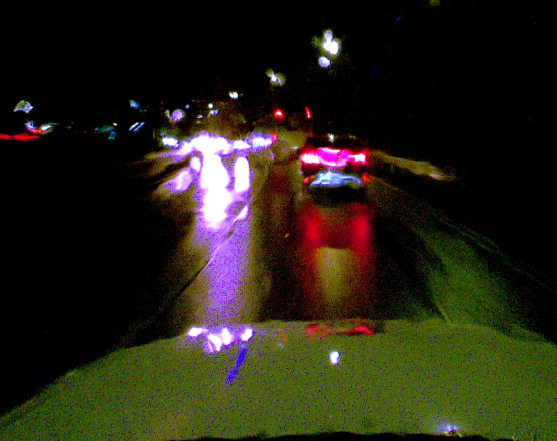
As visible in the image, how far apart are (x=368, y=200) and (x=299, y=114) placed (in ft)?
64.0

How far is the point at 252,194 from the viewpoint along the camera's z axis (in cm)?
1349

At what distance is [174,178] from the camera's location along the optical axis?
20284 millimetres

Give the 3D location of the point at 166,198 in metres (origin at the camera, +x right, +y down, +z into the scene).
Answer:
(-2.92, -0.59, 13.50)

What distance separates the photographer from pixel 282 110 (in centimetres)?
3000

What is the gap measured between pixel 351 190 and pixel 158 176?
9.48 meters

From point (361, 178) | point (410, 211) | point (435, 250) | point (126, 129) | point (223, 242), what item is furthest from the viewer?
point (126, 129)

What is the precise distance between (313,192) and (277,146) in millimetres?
19051

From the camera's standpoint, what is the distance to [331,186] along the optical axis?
1151 centimetres

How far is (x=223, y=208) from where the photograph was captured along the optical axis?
35.4 feet

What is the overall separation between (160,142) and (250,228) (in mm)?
48085

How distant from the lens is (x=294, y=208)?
10.3 m

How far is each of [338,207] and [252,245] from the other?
14.0 ft

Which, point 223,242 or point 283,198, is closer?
point 223,242

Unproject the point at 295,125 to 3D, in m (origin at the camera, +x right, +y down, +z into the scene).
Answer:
(1.04, -5.75, 30.09)

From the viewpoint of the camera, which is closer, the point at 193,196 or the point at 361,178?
the point at 361,178

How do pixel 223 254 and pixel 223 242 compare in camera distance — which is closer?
pixel 223 254

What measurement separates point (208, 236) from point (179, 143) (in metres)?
26.4

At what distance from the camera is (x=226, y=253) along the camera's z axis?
6.93 m

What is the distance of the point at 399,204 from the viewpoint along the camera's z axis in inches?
420

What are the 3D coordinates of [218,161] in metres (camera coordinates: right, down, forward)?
(-4.16, -4.05, 34.73)

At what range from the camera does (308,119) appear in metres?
30.2

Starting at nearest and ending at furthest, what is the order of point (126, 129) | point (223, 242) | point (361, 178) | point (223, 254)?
point (223, 254), point (223, 242), point (361, 178), point (126, 129)
